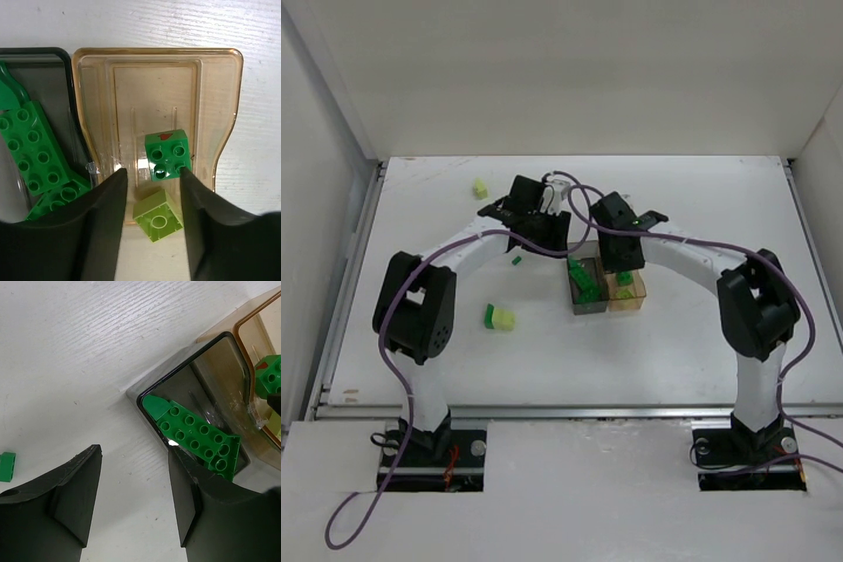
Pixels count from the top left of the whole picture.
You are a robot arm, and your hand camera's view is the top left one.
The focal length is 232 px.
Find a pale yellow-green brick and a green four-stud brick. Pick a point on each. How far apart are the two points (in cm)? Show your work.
Pale yellow-green brick: pixel (158, 215), depth ≈ 18.8 cm
Green four-stud brick: pixel (167, 154), depth ≈ 16.8 cm
Difference across the image ≈ 5.1 cm
Depth difference = 18.8 - 16.8 = 2.0 cm
Total distance = √(difference across the image² + depth difference²) = √(5.1² + 2.0²) = 5.5 cm
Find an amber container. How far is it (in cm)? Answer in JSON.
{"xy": [222, 117], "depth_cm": 18.8}
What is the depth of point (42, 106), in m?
0.173
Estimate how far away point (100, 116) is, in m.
0.179
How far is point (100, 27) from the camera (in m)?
0.158
